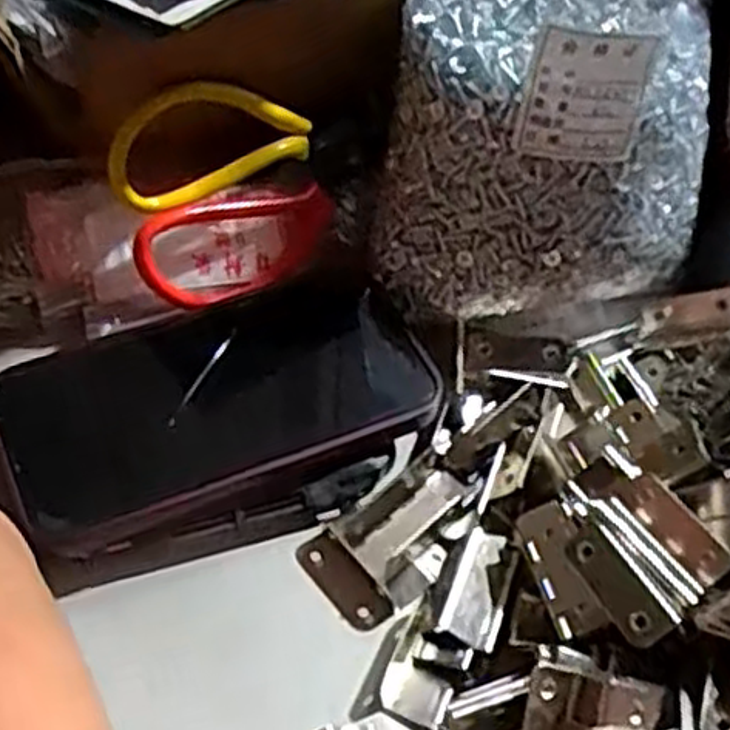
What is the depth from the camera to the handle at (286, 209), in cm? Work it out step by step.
Edges: (135, 269), (332, 215)
True span across the view ~ 8.5 cm
Span in pixels = sqrt((332 - 135)**2 + (269 - 215)**2) = 204 px
Focal length ~ 1030 px
Distance = focal length * true span / span in pixels = 1030 * 8.5 / 204 = 42.9 cm
